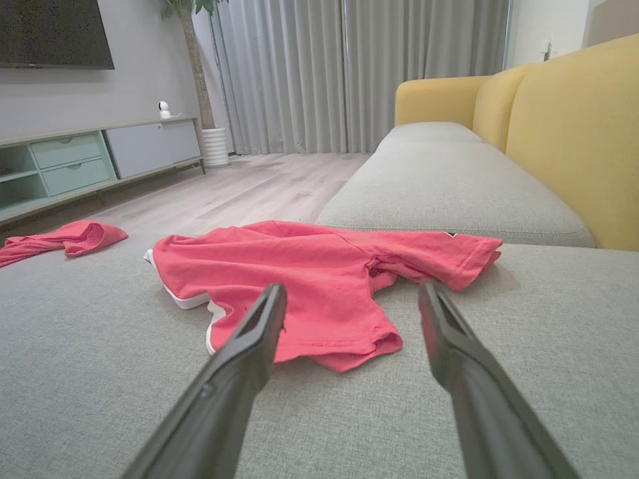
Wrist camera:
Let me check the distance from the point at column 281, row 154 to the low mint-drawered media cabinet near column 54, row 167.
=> 2.39 m
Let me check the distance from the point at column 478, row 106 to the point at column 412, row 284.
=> 2.36 m
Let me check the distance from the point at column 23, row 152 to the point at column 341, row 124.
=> 2.73 m
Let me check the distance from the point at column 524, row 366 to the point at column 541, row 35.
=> 2.53 m
